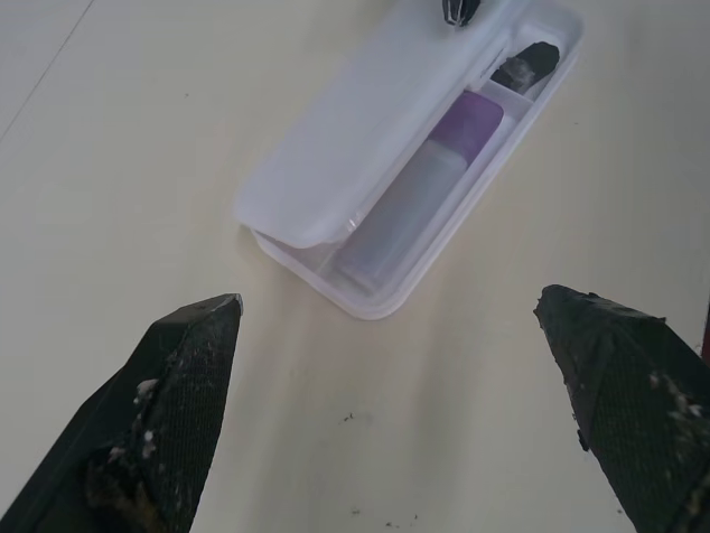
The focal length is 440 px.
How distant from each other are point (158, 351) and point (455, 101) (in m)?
0.207

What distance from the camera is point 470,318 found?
0.685ft

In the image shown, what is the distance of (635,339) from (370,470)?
0.503 ft

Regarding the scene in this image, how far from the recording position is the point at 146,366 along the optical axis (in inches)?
2.62

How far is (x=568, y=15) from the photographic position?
0.242 meters

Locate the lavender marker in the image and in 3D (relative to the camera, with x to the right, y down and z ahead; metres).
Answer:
(413, 202), at (0.030, -0.033, 0.226)

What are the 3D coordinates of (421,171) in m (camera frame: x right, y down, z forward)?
(0.034, -0.049, 0.228)

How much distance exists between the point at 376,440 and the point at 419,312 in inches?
2.44

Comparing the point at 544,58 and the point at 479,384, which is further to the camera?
the point at 544,58

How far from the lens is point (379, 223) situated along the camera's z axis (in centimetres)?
22.4

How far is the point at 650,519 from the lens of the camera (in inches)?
2.59

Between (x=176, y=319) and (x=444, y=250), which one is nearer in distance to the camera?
(x=176, y=319)

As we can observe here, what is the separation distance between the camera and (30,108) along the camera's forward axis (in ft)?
0.924

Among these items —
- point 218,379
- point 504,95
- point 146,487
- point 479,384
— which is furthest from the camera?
point 504,95

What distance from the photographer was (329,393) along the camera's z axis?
207mm

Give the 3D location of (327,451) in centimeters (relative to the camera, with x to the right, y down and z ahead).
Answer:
(-1.3, 8.5, 20.0)

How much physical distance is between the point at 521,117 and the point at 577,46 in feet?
0.183

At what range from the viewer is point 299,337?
0.706ft
